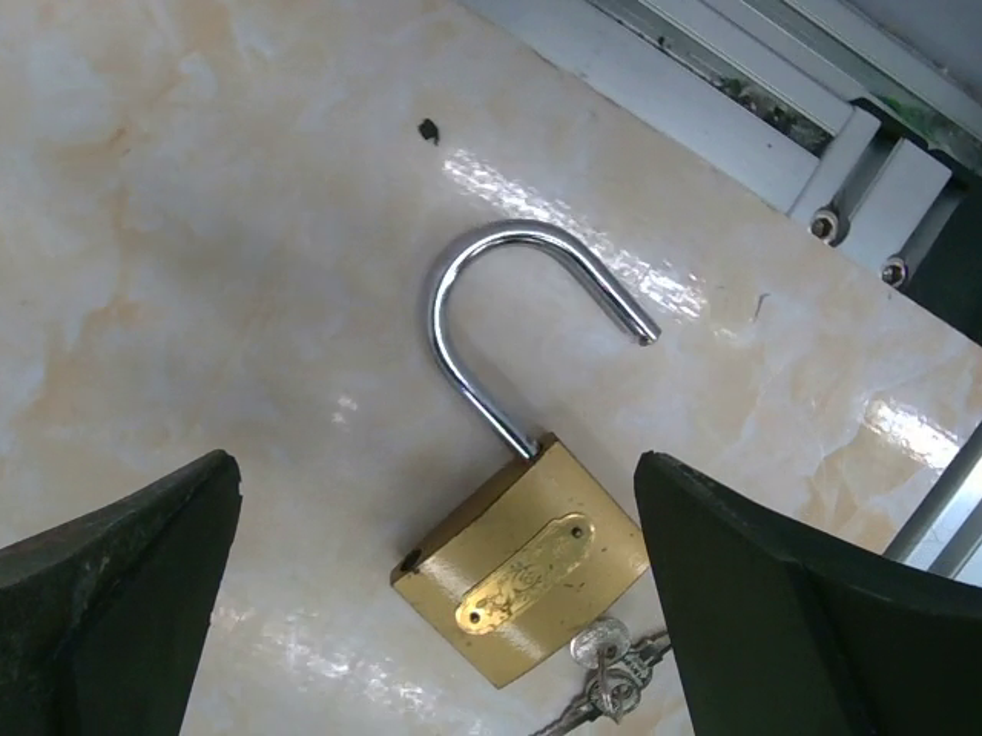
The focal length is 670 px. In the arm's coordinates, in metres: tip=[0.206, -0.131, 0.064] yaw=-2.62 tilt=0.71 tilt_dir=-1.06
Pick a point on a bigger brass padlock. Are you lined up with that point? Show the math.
Bigger brass padlock: pixel (523, 560)
Going straight down, the gripper lands at: (444, 412)
Error right in the picture ≈ 0.024 m
Error up in the picture ≈ -0.041 m
Picture right, in the arm's axes = (cos(yaw), sin(yaw)) = (cos(-2.62), sin(-2.62)) = (-0.867, -0.498)
Picture up, in the arm's axes = (-sin(yaw), cos(yaw)) = (0.498, -0.867)
Move = error right * picture right + error up * picture up = 0.024 * (-0.867, -0.498) + (-0.041) * (0.498, -0.867) = (-0.041, 0.024) m
Target = tip + move = (0.206, -0.131) + (-0.041, 0.024) = (0.165, -0.107) m
Length of the move = sqrt((-0.041)^2 + 0.024^2) = 0.048 m
Lined up (within 0.02 m)? 0.048 >= 0.02, so no
